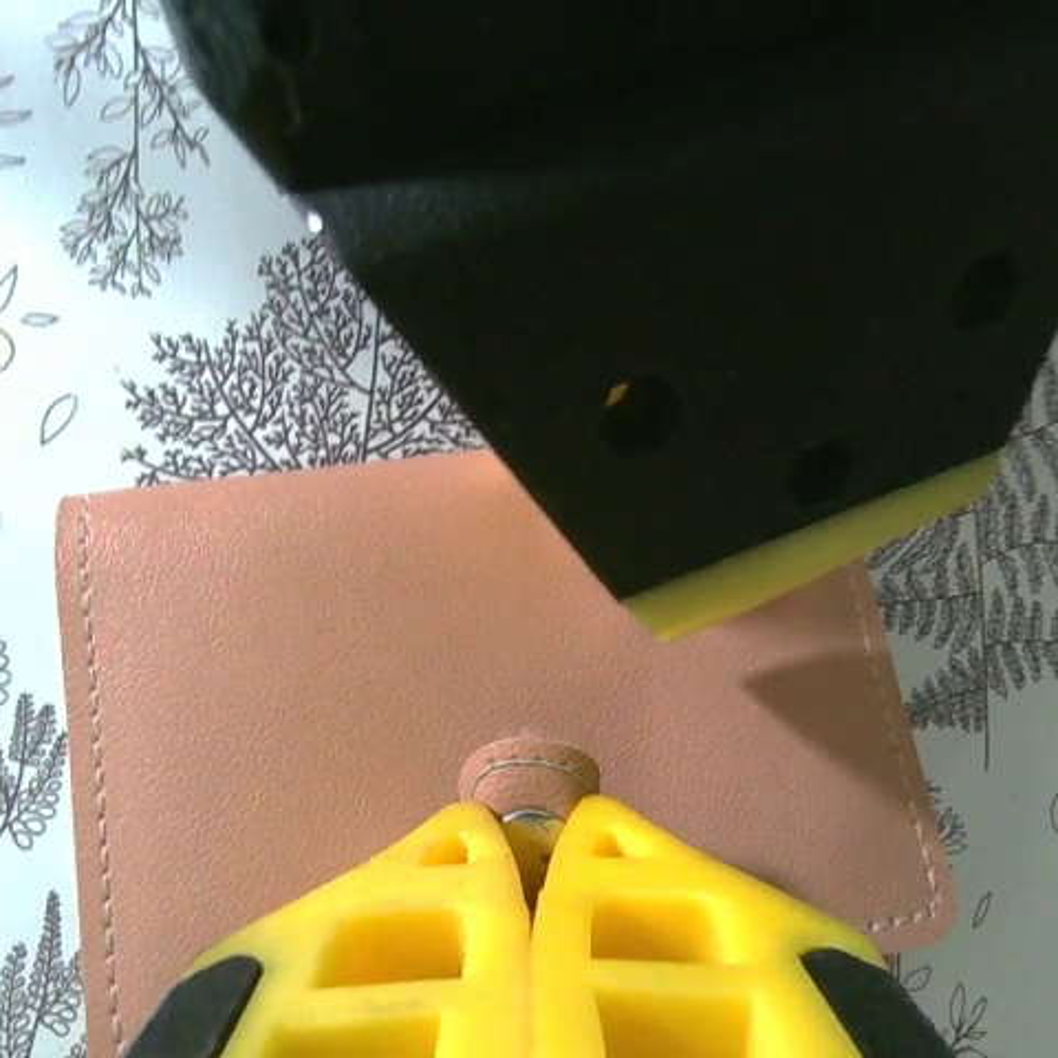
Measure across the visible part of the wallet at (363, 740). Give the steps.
Actual span: about 10.3 cm
Edge pixels: (73, 779), (890, 670)
Apparent span = sqrt((890 - 73)^2 + (779 - 670)^2) = 824 px
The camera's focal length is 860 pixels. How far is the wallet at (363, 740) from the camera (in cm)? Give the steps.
Distance = focal length * actual span / apparent span = 860 * 10.3 / 824 = 10.8 cm
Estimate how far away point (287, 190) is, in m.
0.05
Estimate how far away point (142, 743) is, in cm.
10.1
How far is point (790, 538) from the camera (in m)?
0.07
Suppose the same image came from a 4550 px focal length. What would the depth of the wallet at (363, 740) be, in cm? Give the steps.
Distance = focal length * actual span / apparent span = 4550 * 10.3 / 824 = 56.9 cm
